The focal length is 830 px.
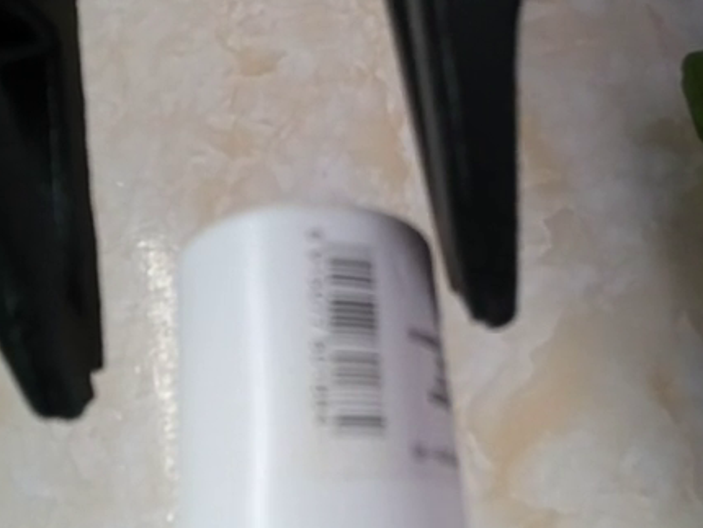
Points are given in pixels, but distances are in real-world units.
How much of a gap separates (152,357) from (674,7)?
0.774 ft

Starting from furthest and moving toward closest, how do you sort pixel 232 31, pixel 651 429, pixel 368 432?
1. pixel 232 31
2. pixel 651 429
3. pixel 368 432

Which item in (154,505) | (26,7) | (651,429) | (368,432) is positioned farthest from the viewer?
(154,505)

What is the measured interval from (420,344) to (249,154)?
235mm

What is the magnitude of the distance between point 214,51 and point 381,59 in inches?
2.81

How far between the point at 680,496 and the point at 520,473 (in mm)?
50

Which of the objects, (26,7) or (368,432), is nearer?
(368,432)

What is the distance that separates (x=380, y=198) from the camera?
0.298 metres

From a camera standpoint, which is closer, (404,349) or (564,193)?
(404,349)

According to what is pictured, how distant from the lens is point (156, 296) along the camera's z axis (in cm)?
30.2

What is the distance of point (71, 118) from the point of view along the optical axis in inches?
4.83

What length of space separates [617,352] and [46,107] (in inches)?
7.92

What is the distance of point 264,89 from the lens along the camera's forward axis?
324 mm

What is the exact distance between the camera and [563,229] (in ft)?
0.920

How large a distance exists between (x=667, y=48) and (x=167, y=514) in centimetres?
24.5

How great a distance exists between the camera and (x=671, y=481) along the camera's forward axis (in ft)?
0.806

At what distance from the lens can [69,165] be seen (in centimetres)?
11.7

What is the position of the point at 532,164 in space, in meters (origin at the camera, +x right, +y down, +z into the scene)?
(0.064, -0.035, 0.291)

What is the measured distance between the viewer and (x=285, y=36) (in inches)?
13.05

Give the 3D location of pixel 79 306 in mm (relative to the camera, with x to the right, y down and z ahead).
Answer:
(-36, 6, 106)

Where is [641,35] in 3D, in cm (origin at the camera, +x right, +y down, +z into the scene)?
(11.0, -8.6, 30.0)

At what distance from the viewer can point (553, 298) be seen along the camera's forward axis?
27.3 cm

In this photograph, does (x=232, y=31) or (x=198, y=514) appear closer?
(x=198, y=514)
